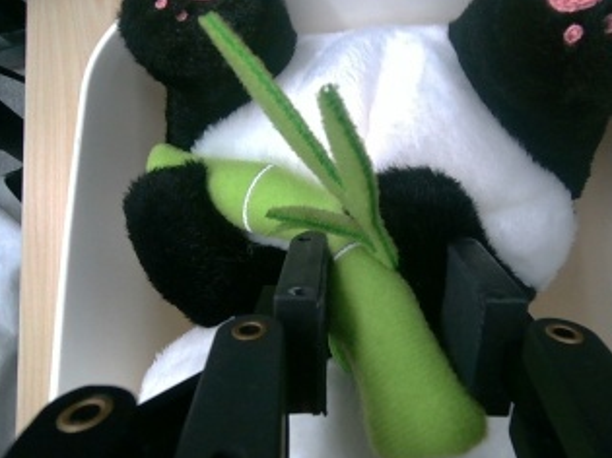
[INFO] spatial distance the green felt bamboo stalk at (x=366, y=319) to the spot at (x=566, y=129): 7.1 cm.
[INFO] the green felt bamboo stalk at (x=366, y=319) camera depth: 8.4 cm.
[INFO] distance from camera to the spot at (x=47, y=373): 30.4 cm.
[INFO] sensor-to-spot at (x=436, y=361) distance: 7.7 cm.
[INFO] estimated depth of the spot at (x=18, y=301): 39.1 cm.
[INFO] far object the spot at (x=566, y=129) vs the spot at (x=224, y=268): The spot at (x=224, y=268).
